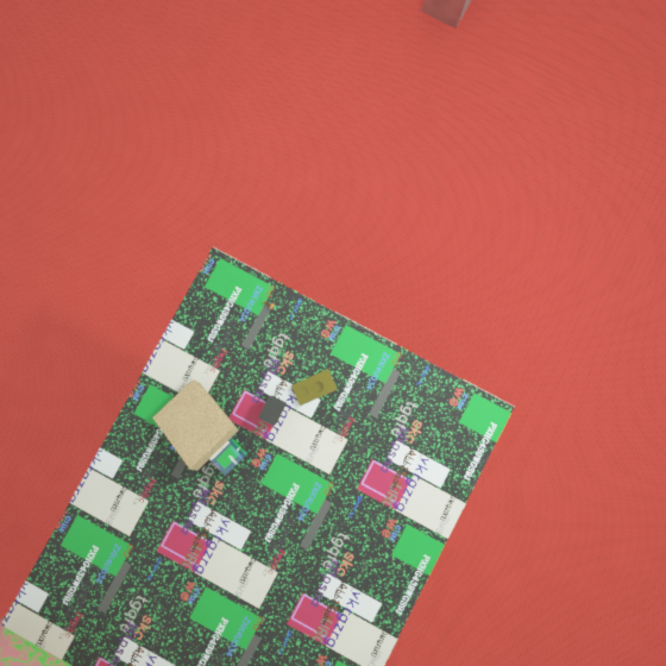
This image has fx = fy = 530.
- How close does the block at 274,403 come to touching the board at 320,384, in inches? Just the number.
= 1
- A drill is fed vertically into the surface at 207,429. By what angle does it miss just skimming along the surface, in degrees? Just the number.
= 69
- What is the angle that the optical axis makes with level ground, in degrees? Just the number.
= 86
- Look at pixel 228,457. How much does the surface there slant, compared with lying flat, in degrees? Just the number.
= 0
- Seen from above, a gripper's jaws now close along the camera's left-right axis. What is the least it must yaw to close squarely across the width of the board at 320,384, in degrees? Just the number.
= 69
